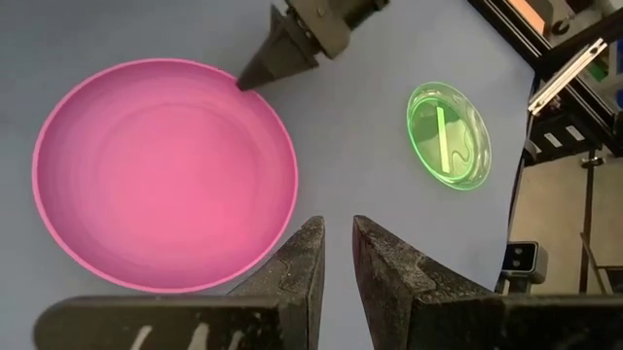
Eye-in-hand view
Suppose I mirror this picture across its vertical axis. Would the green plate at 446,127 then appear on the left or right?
left
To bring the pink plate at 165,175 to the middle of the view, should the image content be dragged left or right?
right
